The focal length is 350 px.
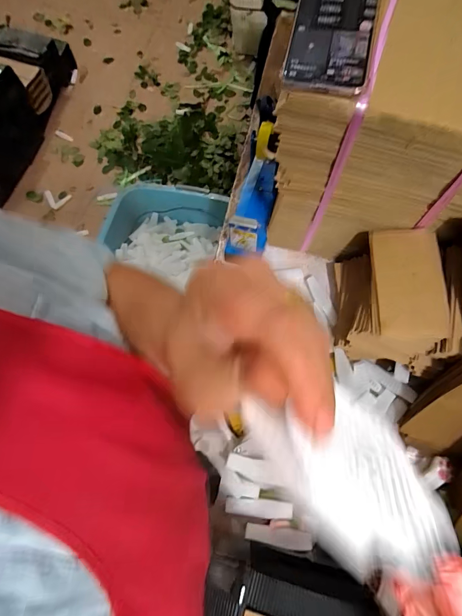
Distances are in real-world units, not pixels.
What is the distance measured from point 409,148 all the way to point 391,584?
1.144 feet

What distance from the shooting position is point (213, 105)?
206.5cm

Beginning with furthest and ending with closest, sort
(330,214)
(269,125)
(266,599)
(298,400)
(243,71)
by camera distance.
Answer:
(243,71) → (269,125) → (330,214) → (266,599) → (298,400)

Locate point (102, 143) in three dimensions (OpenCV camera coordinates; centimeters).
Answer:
(-65.0, -85.1, 182.5)

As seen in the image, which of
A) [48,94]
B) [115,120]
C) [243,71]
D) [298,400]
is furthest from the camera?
[243,71]

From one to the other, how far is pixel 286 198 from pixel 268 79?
0.452 meters

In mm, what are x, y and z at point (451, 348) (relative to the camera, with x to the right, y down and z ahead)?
(255, 47, 377)

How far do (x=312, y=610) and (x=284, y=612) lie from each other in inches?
1.11

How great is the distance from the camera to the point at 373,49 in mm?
306

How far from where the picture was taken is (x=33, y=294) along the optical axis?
0.646 ft

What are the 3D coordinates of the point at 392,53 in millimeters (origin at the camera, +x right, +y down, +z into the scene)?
(198, -311, 399)

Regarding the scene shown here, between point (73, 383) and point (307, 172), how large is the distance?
0.337 m

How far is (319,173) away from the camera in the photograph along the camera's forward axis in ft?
1.281

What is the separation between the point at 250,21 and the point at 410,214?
238.1 centimetres

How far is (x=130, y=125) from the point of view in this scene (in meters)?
1.875

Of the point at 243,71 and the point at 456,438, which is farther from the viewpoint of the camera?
the point at 243,71

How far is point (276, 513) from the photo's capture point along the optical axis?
46.5 centimetres

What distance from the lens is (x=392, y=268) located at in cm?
41.5

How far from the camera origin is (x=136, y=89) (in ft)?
6.838

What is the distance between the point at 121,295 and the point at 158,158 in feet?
5.436

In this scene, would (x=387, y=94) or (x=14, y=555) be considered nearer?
(x=14, y=555)

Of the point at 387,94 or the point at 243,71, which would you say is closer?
the point at 387,94

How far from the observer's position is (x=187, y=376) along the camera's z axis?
144mm
